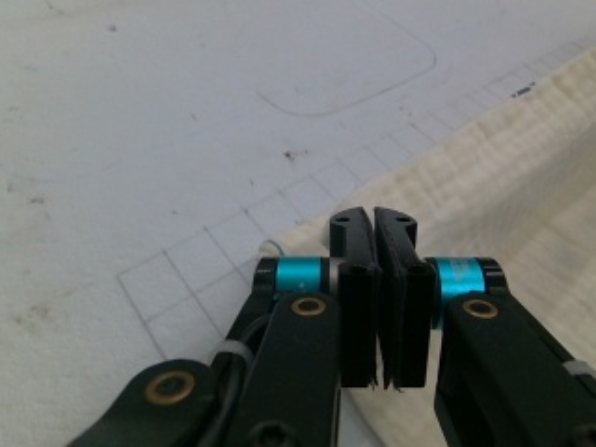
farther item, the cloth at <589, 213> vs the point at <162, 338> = cloth at <589, 213>
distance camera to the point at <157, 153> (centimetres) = 20.5
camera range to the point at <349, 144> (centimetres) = 22.3
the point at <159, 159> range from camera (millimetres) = 203
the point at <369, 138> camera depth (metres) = 0.228
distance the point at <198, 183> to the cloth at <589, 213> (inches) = 8.2
